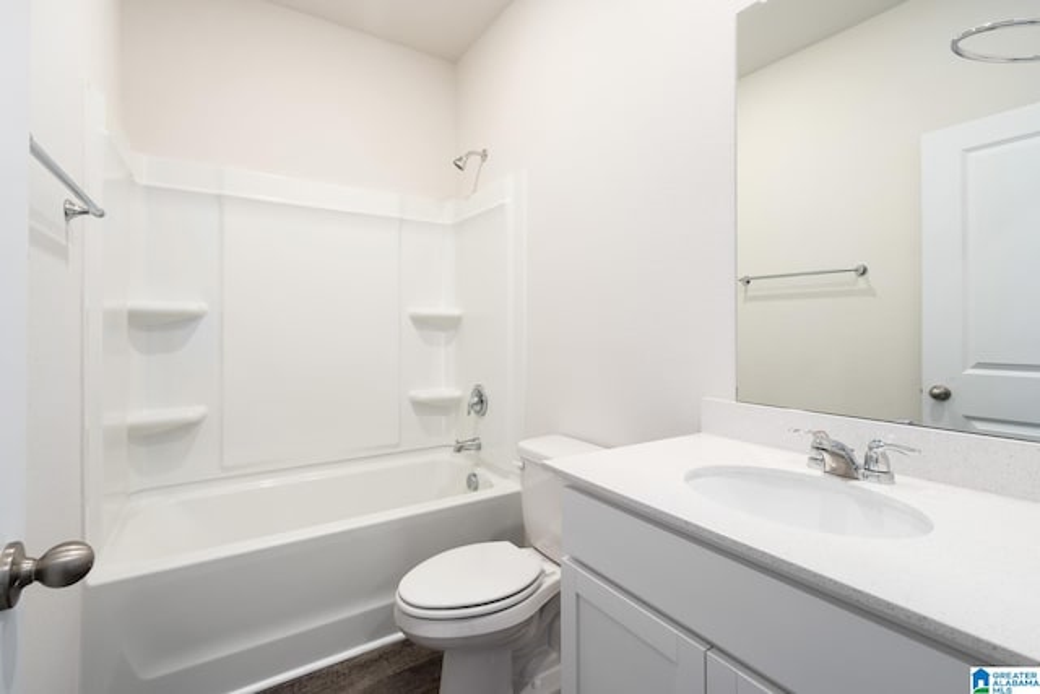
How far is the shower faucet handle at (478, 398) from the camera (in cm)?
234.7
